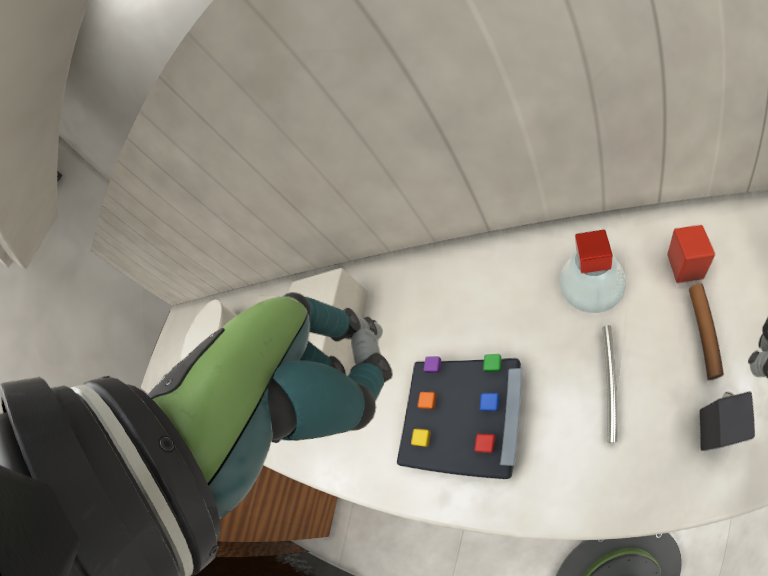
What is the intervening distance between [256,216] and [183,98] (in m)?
0.338

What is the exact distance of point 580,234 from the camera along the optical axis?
0.380m

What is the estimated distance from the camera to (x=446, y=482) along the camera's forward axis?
393 millimetres

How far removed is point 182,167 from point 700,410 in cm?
104.7

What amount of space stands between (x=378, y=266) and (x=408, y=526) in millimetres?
1224

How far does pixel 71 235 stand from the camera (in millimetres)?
1321

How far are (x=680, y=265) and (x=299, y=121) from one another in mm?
647

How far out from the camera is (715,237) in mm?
307

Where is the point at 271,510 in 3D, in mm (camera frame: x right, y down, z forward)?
(-489, 967, 1029)

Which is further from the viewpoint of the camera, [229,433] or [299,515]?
[299,515]

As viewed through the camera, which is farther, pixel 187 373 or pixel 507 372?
pixel 507 372

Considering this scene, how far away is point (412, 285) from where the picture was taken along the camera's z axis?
25.16 inches

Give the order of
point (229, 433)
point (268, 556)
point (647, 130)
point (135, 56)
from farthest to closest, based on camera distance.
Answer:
point (268, 556)
point (135, 56)
point (647, 130)
point (229, 433)

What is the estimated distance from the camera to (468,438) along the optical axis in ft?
1.290

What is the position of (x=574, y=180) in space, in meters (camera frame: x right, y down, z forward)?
(0.322, -0.182, 0.429)

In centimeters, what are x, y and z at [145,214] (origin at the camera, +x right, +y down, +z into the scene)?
(-76.0, -23.4, 75.4)

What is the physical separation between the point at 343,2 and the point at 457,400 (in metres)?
0.577

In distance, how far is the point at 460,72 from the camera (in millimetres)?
330

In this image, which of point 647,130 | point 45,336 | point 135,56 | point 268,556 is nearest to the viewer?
point 647,130

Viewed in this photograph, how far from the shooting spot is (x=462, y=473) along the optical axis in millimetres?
369

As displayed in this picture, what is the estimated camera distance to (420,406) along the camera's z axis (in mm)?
449

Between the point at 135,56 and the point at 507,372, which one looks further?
the point at 135,56

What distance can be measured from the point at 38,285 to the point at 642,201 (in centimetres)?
283.6
